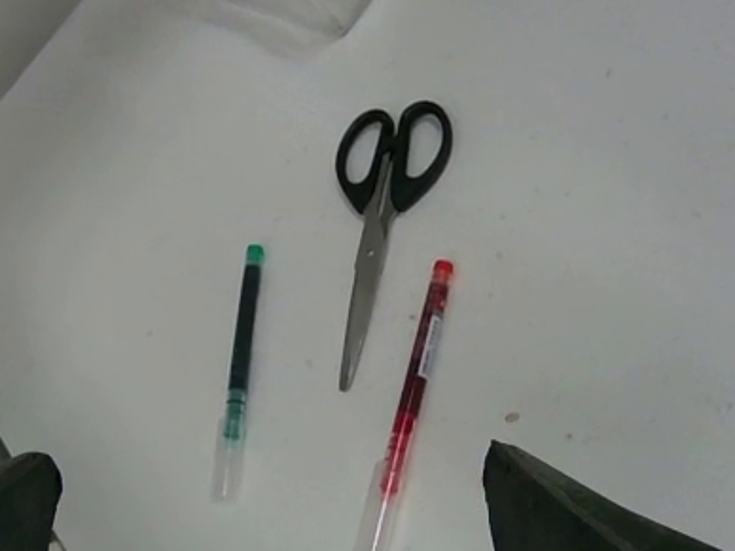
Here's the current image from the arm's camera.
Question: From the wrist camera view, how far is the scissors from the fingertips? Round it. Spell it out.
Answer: ten inches

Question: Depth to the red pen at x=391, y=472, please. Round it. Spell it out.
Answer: thirteen inches

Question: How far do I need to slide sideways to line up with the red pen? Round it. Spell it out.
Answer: right two inches

